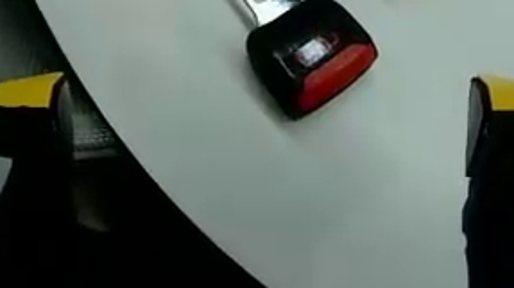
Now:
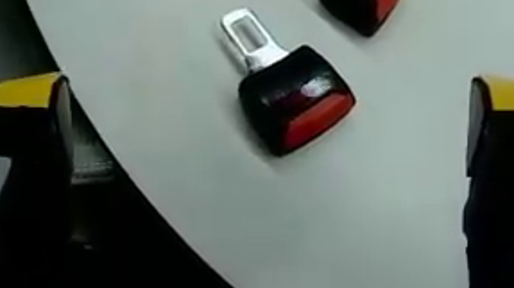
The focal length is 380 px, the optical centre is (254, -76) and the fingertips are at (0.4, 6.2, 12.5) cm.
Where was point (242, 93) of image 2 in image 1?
[251, 49]
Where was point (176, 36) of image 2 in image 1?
out of view
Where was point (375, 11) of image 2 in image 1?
out of view
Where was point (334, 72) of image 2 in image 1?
[352, 21]
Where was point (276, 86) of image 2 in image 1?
[289, 39]
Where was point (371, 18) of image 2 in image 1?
out of view
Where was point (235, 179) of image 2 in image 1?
[246, 148]
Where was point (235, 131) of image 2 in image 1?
[245, 92]
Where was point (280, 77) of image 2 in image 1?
[292, 29]
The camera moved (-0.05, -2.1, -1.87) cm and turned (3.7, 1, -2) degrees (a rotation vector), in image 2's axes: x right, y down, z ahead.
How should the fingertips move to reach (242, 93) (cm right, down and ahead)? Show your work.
Same point in image 1: (251, 49)
Lens distortion: too large to triangulate
Depth by eye: about 19.5 cm
Right of the camera: about -0.7 cm
Down from the camera: about 9.3 cm
Offset = (right, down, depth) - fingertips = (-0.7, 9.3, 19.5) - (0.4, 6.2, 12.5) = (-1.1, 3.1, 7.0) cm
Is that point where the fingertips would close? no
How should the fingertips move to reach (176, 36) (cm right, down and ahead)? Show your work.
Same point in image 1: out of view, so can't triangulate
Depth by eye: about 23.2 cm
Right of the camera: about -5.0 cm
Down from the camera: about 7.2 cm
Offset = (right, down, depth) - fingertips = (-5.0, 7.2, 23.2) - (0.4, 6.2, 12.5) = (-5.4, 1.0, 10.7) cm
Is that point where the fingertips would close? no
